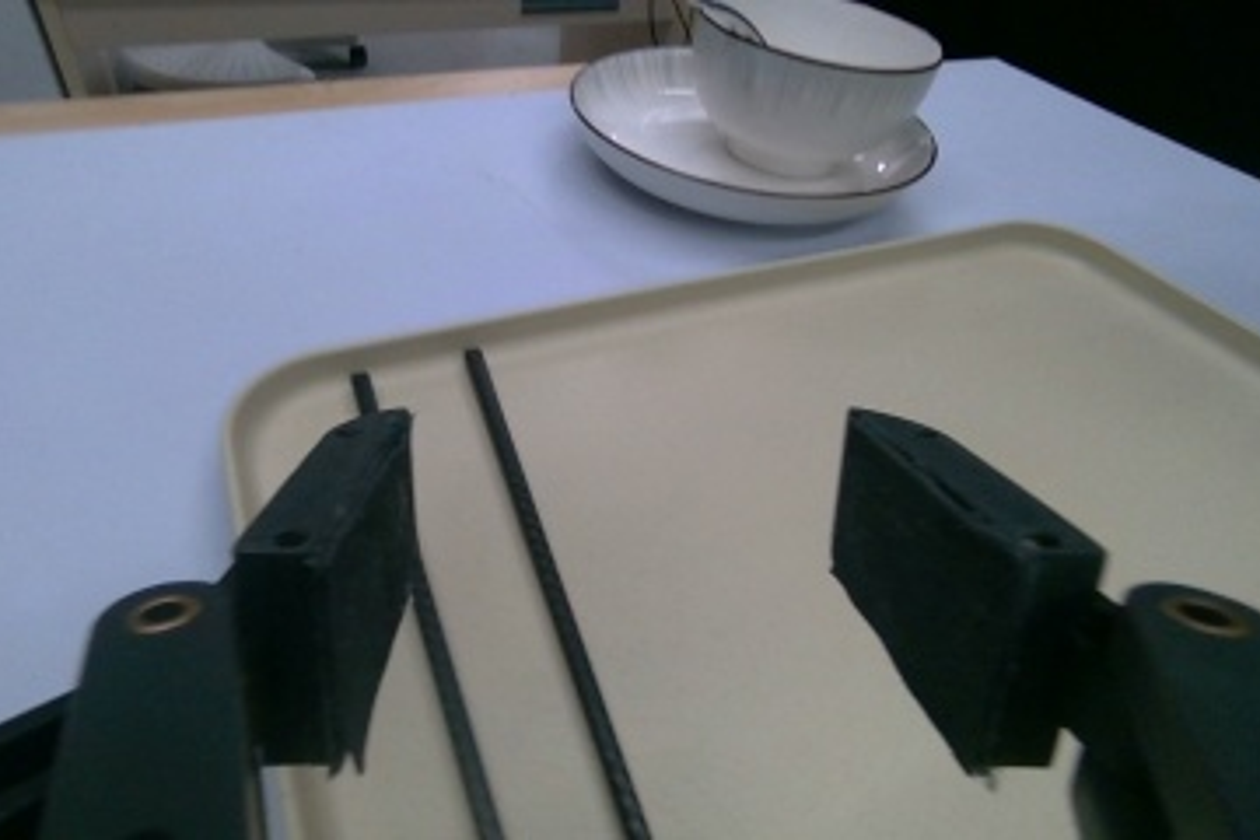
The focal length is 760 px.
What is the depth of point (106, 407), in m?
0.237
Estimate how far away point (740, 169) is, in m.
0.379
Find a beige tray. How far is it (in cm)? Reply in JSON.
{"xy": [995, 330], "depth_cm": 30.2}
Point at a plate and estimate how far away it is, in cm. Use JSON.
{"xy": [635, 103], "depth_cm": 41.7}
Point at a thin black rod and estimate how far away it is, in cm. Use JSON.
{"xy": [533, 530], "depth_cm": 21.0}
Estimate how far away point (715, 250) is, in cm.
33.8
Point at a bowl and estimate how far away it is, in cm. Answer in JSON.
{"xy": [817, 68], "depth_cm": 31.2}
